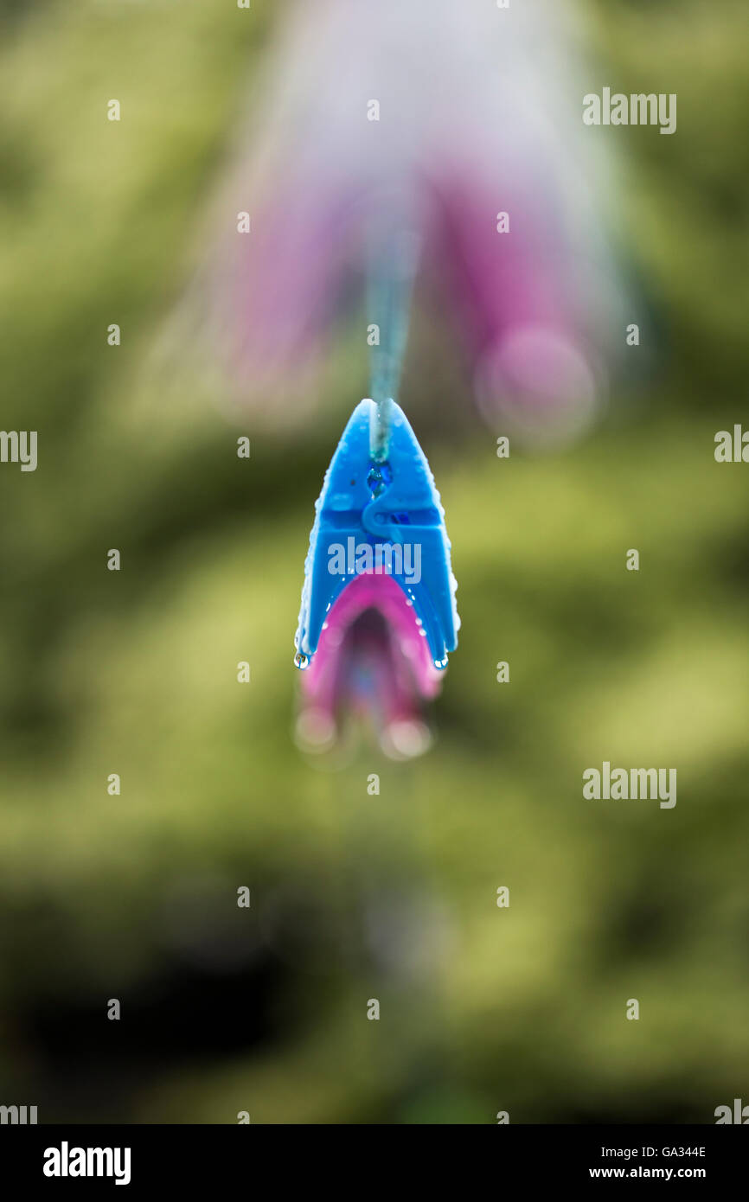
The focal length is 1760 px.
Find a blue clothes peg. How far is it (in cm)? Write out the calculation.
Position in the image: (379, 521)
Edges: (372, 400), (434, 665)
Apparent size = √((434 − 372)² + (665 − 400)²) = 272 px
Physical size ≈ 7.4 cm
Distance = focal length × physical size / apparent size = 1760 × 7.4 / 272 = 47.9 cm
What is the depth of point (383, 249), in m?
0.495
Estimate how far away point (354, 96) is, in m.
0.513
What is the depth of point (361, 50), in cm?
51.7
